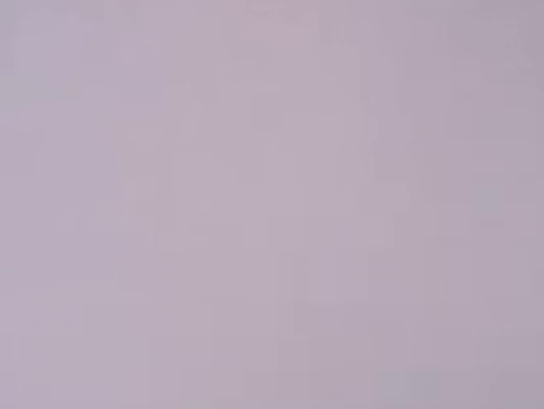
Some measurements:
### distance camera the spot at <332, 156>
37.2 centimeters.

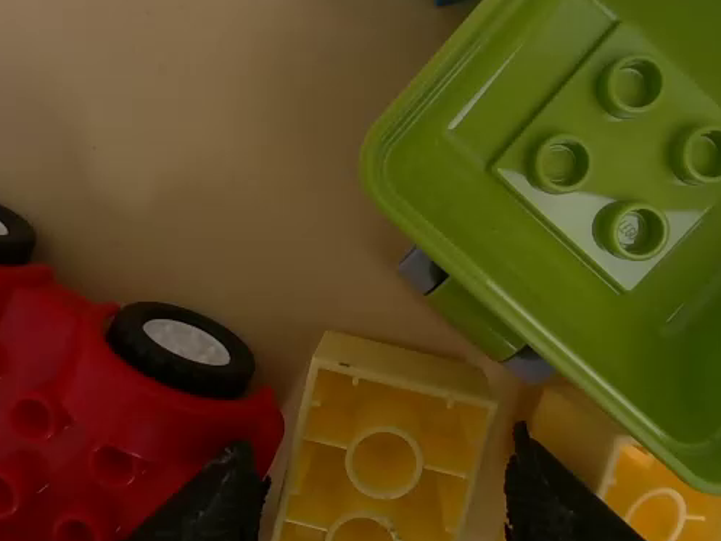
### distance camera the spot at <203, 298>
11.9 centimeters.

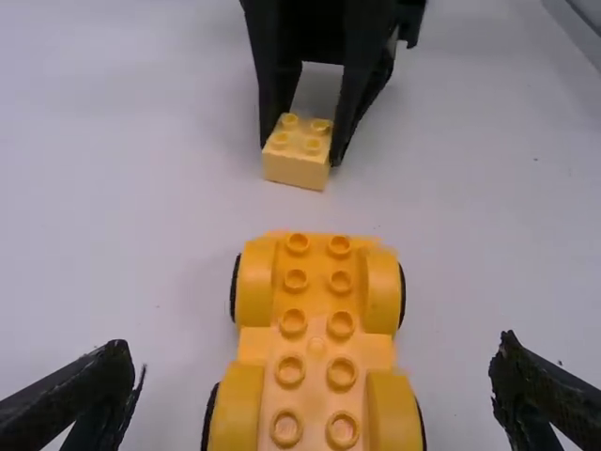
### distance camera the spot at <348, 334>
11.9 centimeters.

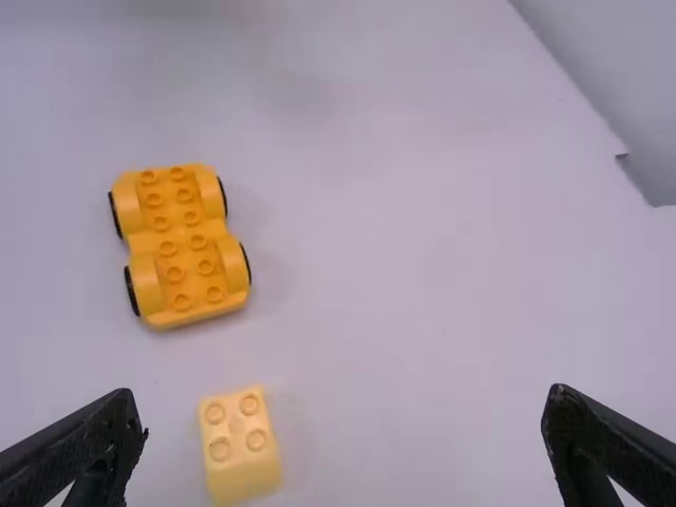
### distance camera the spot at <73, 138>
26.0 centimeters.

